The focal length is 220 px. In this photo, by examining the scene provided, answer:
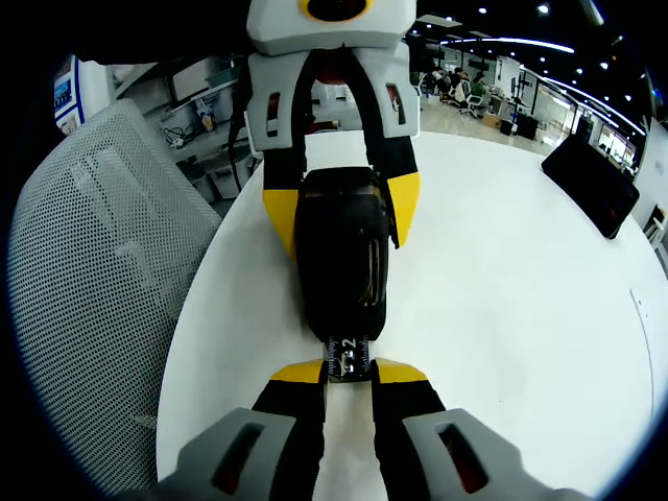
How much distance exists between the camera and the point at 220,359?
0.415 ft

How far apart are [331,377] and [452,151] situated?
1.280 feet

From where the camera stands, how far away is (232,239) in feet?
0.683

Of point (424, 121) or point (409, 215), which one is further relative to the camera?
point (424, 121)

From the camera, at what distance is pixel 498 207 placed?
0.720 ft

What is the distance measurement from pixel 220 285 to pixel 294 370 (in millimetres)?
121

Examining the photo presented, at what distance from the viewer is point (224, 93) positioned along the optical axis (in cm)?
83.3

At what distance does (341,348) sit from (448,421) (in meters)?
0.074

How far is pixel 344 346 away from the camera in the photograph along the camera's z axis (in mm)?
116

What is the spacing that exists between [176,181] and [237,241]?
101mm

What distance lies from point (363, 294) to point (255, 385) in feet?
0.304

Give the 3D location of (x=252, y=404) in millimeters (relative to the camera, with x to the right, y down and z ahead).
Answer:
(-56, 92, 107)

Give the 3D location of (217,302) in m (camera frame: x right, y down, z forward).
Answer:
(-0.102, 0.038, 0.159)

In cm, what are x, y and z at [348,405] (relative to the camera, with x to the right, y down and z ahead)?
(0.3, 8.6, 10.7)

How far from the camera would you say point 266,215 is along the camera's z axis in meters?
0.229

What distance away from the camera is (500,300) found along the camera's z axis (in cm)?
14.1

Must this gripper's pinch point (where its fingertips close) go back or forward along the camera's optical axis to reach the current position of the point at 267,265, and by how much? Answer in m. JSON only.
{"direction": "forward", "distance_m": 0.056}

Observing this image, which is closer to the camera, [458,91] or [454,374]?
[454,374]

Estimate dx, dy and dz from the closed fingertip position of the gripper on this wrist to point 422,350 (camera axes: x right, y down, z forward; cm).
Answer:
(4.7, -0.2, 0.0)

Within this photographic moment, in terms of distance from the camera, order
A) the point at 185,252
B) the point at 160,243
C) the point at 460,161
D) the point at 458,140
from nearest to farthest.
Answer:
the point at 160,243
the point at 185,252
the point at 460,161
the point at 458,140

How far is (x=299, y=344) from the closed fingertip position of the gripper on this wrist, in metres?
0.034

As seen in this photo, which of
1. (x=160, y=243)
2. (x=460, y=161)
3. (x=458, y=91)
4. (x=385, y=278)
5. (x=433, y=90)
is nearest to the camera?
(x=385, y=278)

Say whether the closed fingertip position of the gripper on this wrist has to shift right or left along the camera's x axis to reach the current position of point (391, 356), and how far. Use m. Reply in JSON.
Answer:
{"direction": "right", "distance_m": 0.027}

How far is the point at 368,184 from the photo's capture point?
0.102 m

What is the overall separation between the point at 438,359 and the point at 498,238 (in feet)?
0.473

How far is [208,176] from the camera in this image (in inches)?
45.98
